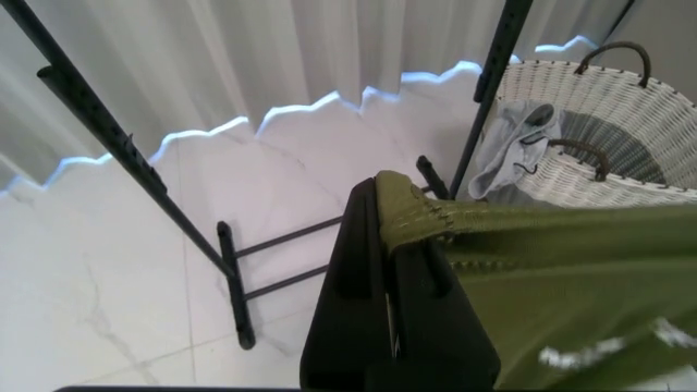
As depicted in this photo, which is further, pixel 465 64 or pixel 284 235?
pixel 465 64

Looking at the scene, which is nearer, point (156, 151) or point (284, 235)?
point (284, 235)

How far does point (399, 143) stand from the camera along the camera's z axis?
52.63 inches

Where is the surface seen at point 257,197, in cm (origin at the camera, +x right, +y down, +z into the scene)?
(-31.0, -0.2, 121.9)

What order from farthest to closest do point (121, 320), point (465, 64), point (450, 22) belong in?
1. point (465, 64)
2. point (450, 22)
3. point (121, 320)

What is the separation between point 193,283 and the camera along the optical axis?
1052 millimetres

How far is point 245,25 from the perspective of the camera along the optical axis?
112.7 centimetres

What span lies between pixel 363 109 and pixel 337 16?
37.5cm

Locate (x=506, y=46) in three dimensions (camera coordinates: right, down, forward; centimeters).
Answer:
(31.1, -29.7, 68.3)

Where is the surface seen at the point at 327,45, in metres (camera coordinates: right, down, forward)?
(-0.073, -0.558, 1.278)

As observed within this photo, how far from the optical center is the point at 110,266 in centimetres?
109.2

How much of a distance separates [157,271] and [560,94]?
125.4 centimetres

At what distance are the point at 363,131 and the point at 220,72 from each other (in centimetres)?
55.7

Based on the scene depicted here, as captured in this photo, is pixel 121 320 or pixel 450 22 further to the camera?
pixel 450 22

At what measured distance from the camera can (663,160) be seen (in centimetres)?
81.4

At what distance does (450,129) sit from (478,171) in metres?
0.60

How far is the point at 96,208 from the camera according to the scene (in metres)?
1.21

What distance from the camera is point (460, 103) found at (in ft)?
4.75

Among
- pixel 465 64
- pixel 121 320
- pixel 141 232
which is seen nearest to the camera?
pixel 121 320

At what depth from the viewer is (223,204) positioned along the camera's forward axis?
1.21 m

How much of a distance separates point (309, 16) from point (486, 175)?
80.3 cm

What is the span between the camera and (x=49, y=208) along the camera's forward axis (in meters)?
1.22

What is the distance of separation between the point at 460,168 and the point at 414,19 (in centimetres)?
63.5
